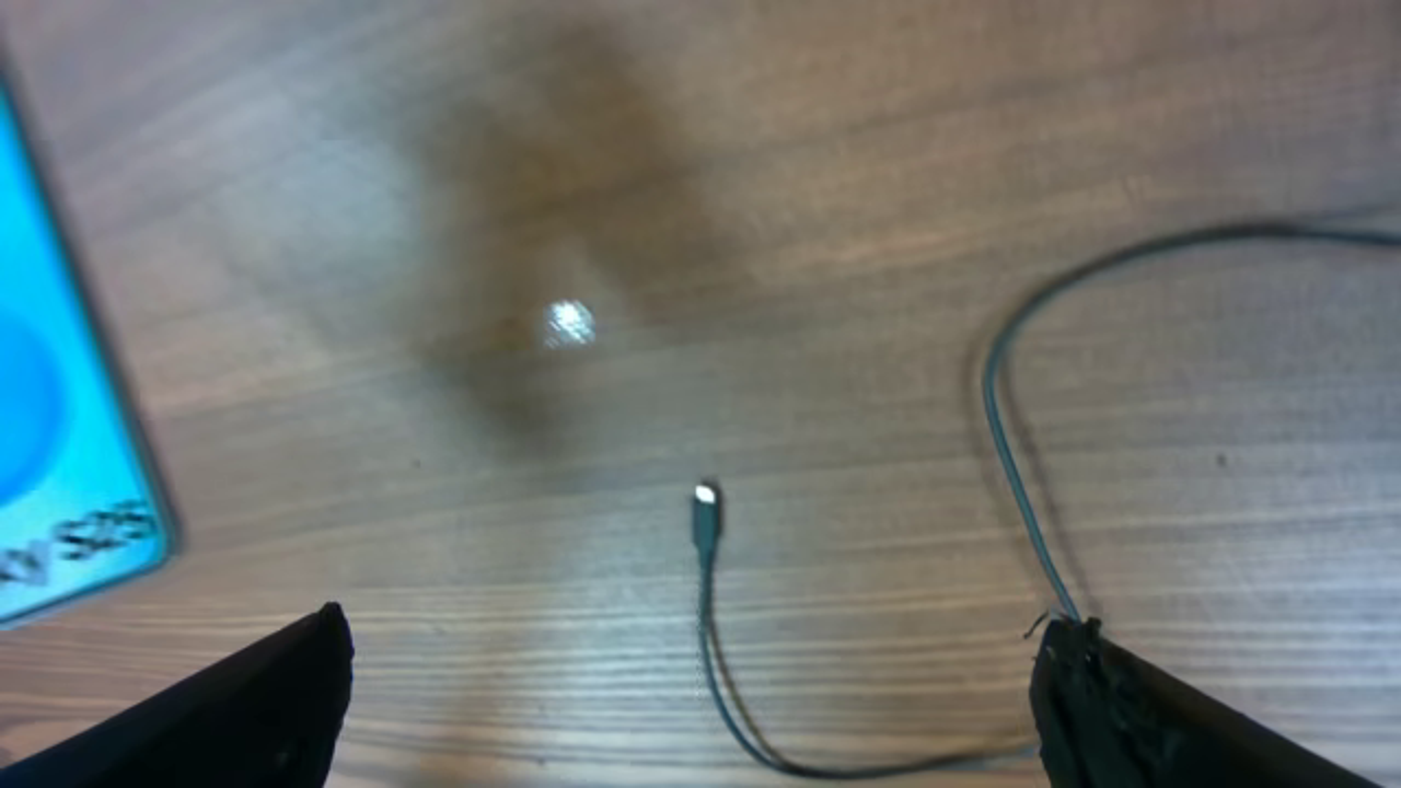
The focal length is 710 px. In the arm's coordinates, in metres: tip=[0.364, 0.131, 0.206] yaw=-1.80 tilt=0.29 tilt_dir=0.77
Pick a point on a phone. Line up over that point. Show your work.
Phone: pixel (84, 506)
Going straight down, the gripper lands at: (821, 341)
Offset right in the picture: about -0.147 m
Offset up in the picture: about -0.009 m
Picture right, in the arm's axes = (cos(yaw), sin(yaw)) = (cos(-1.80), sin(-1.80)) = (-0.227, -0.974)
Picture up, in the arm's axes = (-sin(yaw), cos(yaw)) = (0.974, -0.227)
Move = offset right * picture right + offset up * picture up = -0.147 * (-0.227, -0.974) + (-0.009) * (0.974, -0.227) = (0.025, 0.145) m
Goal = tip + move = (0.364, 0.131) + (0.025, 0.145) = (0.389, 0.276) m
Distance to move = sqrt(0.025^2 + 0.145^2) = 0.147 m
Already lined up (within 0.02 m)? 0.147 >= 0.02, so no
